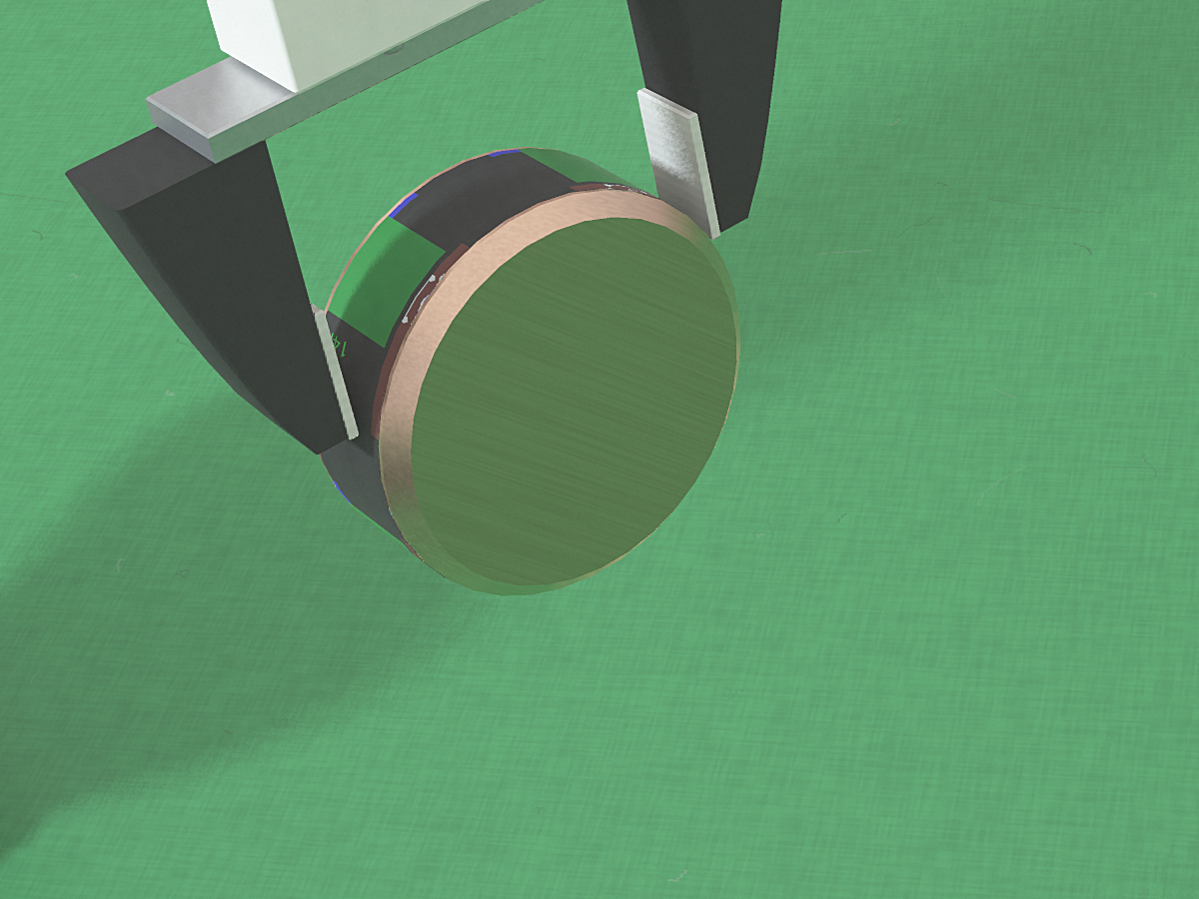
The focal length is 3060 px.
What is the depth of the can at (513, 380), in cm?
58.9
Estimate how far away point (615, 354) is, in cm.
59.4
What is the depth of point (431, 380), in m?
0.570
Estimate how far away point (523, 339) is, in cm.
57.9
